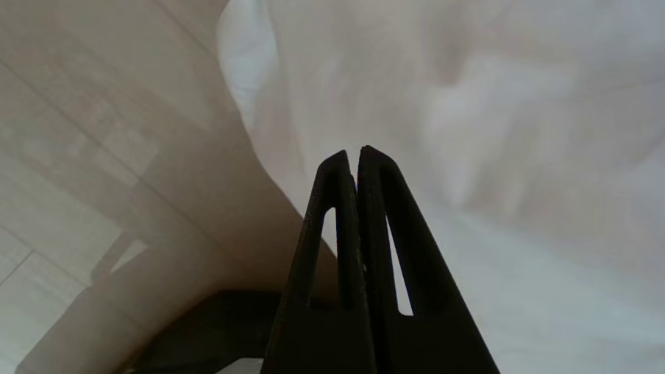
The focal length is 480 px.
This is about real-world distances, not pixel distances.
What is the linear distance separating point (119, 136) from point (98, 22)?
0.15 metres

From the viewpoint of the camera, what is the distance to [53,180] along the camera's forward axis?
2.189 ft

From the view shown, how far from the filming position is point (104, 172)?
0.67m

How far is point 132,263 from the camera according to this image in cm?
73.3

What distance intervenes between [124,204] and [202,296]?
0.639 ft

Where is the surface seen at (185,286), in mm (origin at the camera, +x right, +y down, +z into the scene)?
(-236, 158, 760)

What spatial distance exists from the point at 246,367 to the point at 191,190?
10.54 inches

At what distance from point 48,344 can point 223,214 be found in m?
0.38

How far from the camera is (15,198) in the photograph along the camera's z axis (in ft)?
2.20

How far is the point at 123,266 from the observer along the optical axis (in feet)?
2.41

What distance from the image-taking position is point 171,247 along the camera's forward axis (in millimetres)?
729

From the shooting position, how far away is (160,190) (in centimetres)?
68.9

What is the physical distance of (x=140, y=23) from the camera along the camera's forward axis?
0.58m

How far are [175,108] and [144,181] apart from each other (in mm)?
127

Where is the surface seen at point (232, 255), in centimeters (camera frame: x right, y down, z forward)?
(-15.7, 10.7, 74.6)

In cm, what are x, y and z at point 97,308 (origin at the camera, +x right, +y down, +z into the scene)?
(-37.9, 19.7, 75.8)

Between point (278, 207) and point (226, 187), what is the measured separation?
0.08 m

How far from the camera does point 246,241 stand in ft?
2.41

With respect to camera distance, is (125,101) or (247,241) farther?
(247,241)
